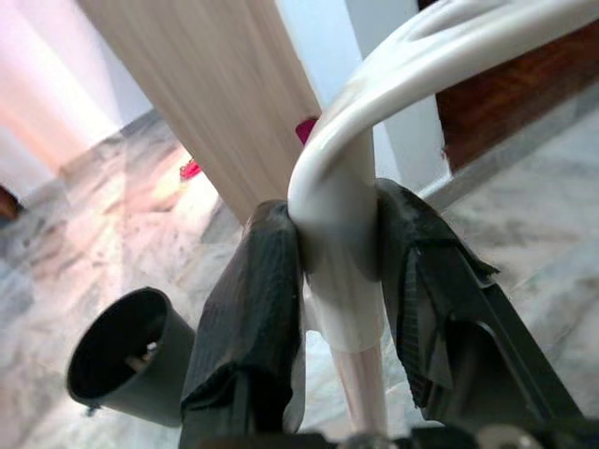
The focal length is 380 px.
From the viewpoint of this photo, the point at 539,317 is 78 centimetres away.
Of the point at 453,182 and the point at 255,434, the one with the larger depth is the point at 453,182.
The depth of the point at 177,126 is 105 centimetres.
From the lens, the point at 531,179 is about 94 centimetres away.
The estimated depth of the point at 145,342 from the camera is 94 centimetres.
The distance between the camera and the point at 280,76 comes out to 108 centimetres.
